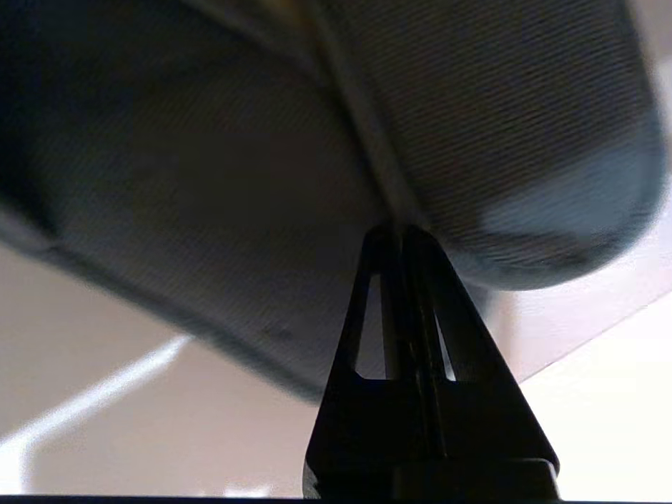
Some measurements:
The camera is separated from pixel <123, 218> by 16 centimeters.
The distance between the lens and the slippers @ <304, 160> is 16 centimeters.
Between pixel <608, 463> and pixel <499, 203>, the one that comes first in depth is pixel <499, 203>.
